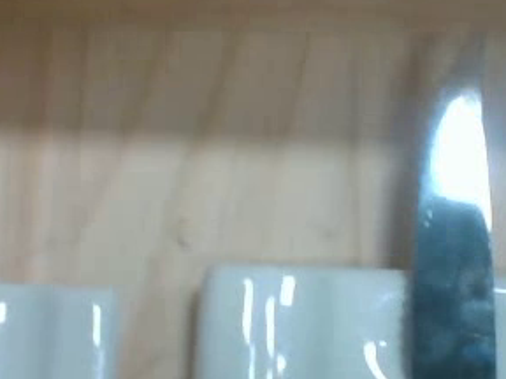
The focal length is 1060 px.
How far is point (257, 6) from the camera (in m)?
0.238
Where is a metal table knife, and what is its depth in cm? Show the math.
Pixel: (450, 278)
Edge pixels: (412, 369), (494, 367)
Span in pixels = sqrt((494 - 412)^2 + (369 - 367)^2) = 82 px
Real span ≈ 1.7 cm
Distance from the camera = focal length * real span / span in pixels = 1060 * 1.7 / 82 = 22.0 cm
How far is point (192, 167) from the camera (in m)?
0.238
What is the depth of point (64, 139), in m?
0.239
